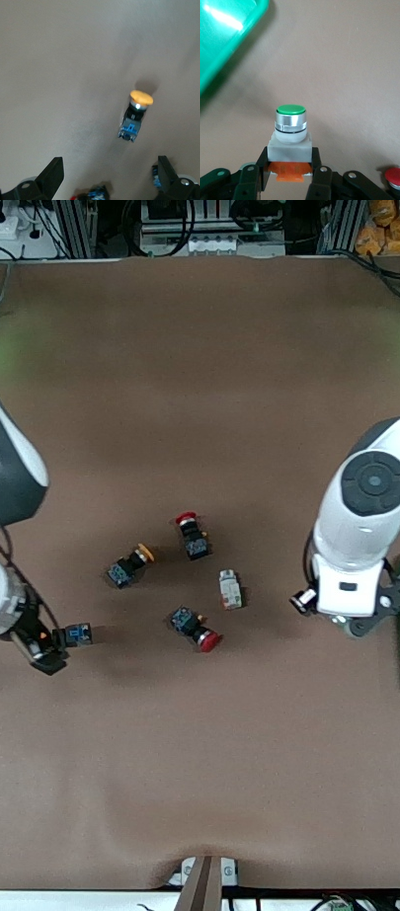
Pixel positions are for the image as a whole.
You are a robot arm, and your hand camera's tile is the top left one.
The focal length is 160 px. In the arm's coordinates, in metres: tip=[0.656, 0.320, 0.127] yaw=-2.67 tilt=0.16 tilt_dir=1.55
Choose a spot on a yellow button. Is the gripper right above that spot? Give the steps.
Yellow button: pixel (135, 116)
Spot straight below the gripper: (120, 114)
Offset right in the image: about 0.027 m
Offset up in the image: about 0.009 m
Image right, in the arm's axes = (cos(yaw), sin(yaw)) = (cos(-2.67), sin(-2.67)) = (-0.891, -0.454)
Image up, in the arm's axes = (-sin(yaw), cos(yaw)) = (0.454, -0.891)
Move = offset right * image right + offset up * image up = 0.027 * (-0.891, -0.454) + 0.009 * (0.454, -0.891) = (-0.020, -0.020) m
New position = tip + move = (0.656, 0.320) + (-0.020, -0.020) = (0.636, 0.300) m
Distance to move = sqrt((-0.020)^2 + (-0.020)^2) = 0.028 m
Lined up (within 0.02 m)? 0.028 >= 0.02, so no
